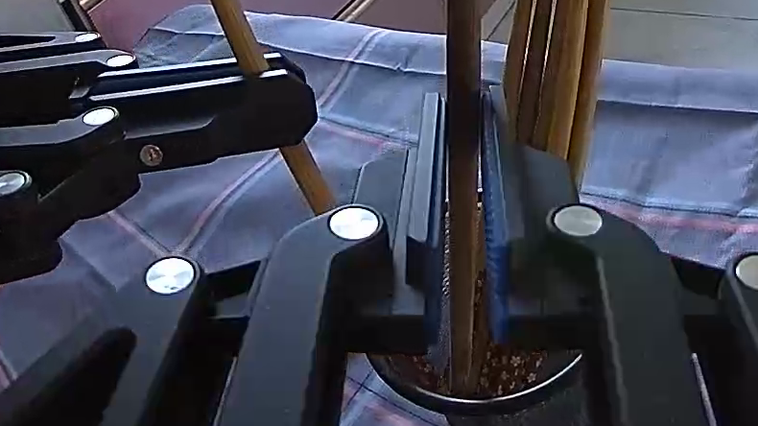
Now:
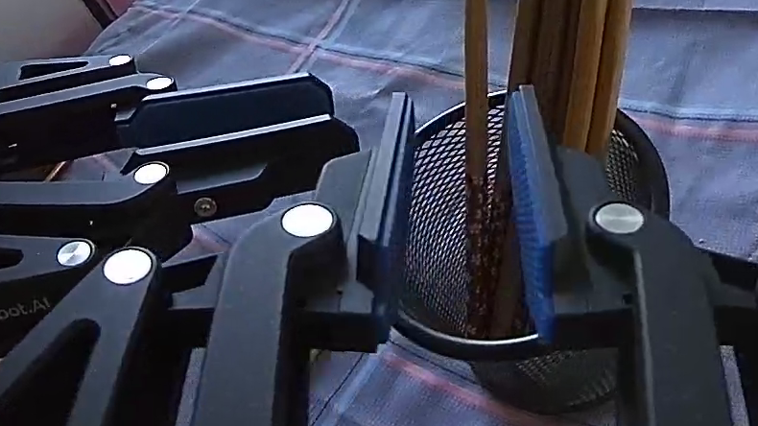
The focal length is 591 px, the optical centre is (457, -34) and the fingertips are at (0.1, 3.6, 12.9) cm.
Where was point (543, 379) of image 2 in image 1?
out of view
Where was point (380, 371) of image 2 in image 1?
[364, 417]
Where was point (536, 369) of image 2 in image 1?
out of view
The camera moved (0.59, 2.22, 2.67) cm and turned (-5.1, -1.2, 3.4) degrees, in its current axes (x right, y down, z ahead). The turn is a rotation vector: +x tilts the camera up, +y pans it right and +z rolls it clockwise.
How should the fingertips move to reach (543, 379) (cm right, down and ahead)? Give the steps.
Match in image 1: out of view, so can't triangulate
Depth ≈ 15.1 cm
Right of the camera ≈ 2.7 cm
Down from the camera ≈ 13.0 cm
From the fingertips = (right, down, depth) - fingertips = (2.7, 13.0, 15.1) - (0.1, 3.6, 12.9) = (2.6, 9.4, 2.2) cm
Between the fingers? no
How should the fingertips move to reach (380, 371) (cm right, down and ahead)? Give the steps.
Match in image 1: (364, 417)
Lens distortion: too large to triangulate
Depth ≈ 20.6 cm
Right of the camera ≈ -3.3 cm
Down from the camera ≈ 17.2 cm
From the fingertips = (right, down, depth) - fingertips = (-3.3, 17.2, 20.6) - (0.1, 3.6, 12.9) = (-3.4, 13.6, 7.7) cm
Between the fingers? no
